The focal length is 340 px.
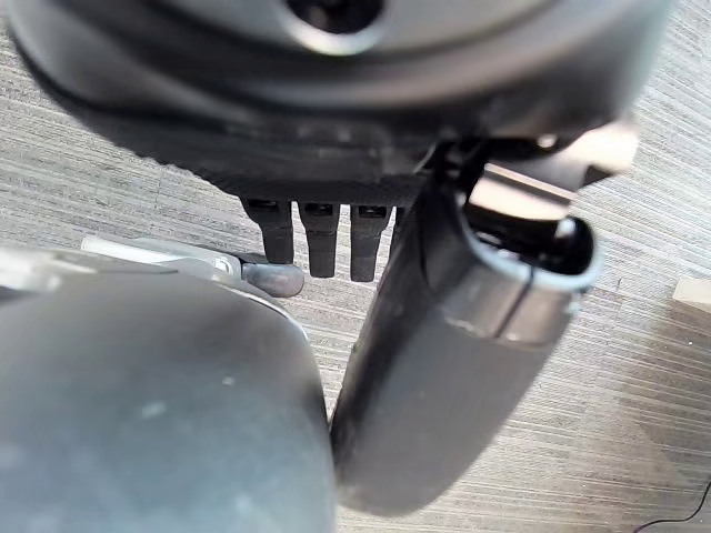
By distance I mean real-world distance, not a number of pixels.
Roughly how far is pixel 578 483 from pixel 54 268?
41.94 inches

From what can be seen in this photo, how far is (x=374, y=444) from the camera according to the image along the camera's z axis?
0.238 ft

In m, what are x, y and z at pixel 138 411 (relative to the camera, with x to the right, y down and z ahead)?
(-0.049, 0.027, 0.070)

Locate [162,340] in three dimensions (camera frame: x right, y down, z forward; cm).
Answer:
(-5.7, 1.7, 9.2)

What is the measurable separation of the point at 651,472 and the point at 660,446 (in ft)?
0.24

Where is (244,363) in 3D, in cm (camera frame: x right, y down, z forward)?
(-3.6, 2.4, 9.5)

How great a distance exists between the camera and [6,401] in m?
0.06

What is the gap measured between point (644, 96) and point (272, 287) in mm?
857

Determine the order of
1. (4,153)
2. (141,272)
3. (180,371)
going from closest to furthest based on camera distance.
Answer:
(180,371) < (141,272) < (4,153)

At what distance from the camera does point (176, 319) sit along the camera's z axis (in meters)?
0.10

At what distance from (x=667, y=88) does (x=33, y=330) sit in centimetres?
104.6

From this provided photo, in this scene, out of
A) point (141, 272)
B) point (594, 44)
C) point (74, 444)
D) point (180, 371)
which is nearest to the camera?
point (594, 44)

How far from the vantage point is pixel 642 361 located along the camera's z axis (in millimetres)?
807

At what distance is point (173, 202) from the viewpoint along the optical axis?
57.5cm

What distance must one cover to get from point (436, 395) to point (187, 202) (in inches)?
24.87

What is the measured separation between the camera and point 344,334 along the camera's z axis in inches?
26.41

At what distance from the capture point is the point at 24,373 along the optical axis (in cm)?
7.1

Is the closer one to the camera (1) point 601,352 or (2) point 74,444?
(2) point 74,444

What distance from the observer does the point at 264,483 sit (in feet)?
0.22

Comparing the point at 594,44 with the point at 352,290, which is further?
the point at 352,290

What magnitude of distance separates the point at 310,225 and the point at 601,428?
3.160 ft

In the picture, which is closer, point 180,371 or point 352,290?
point 180,371

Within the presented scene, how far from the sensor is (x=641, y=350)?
802 mm
